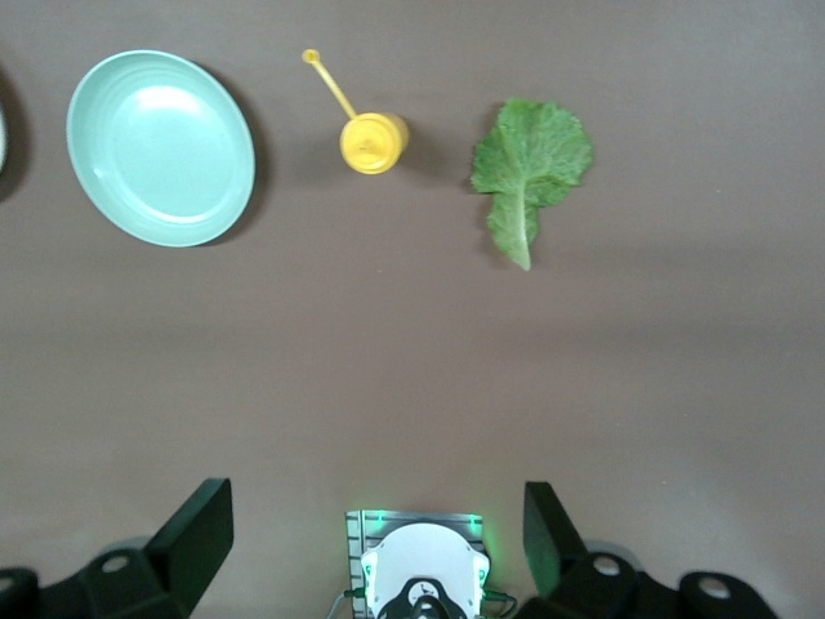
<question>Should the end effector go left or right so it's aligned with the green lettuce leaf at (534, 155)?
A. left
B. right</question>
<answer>B</answer>
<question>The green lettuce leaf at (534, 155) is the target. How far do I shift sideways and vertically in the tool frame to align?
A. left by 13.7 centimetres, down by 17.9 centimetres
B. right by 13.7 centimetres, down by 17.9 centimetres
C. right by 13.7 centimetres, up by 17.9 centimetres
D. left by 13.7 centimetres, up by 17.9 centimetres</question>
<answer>C</answer>
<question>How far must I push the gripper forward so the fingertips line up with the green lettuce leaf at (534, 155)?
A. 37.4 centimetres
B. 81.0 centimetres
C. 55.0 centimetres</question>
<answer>A</answer>
